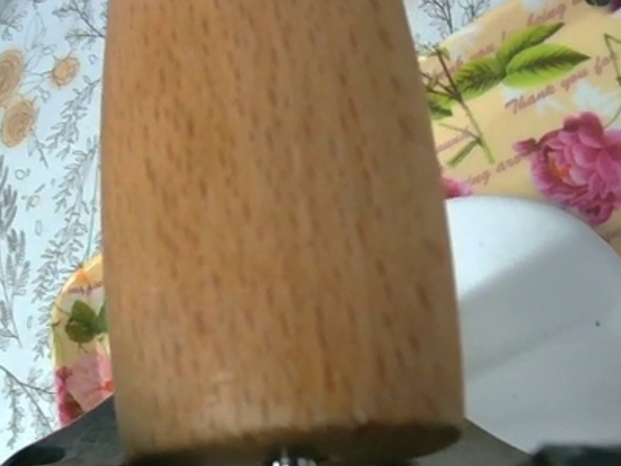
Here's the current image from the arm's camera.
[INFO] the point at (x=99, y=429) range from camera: 82 millimeters.
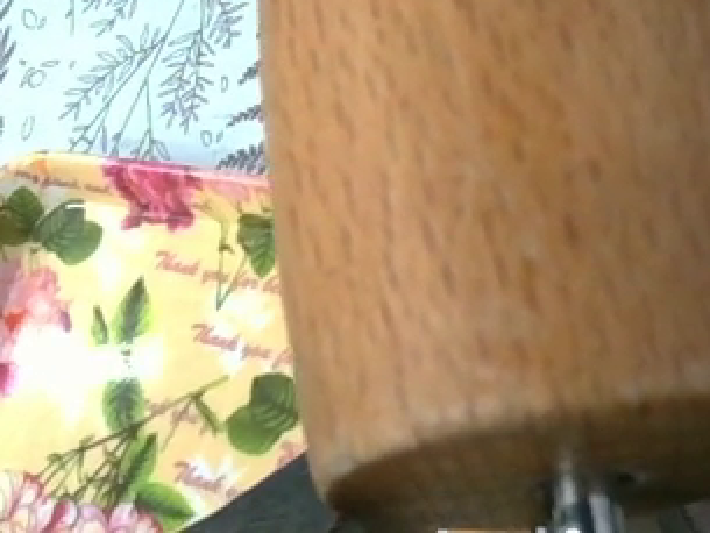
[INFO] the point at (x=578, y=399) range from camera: 62 millimeters.
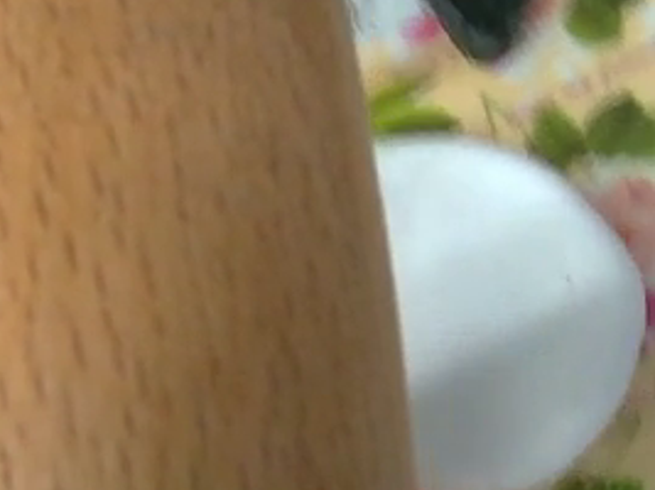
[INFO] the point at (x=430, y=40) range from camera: 284 millimeters.
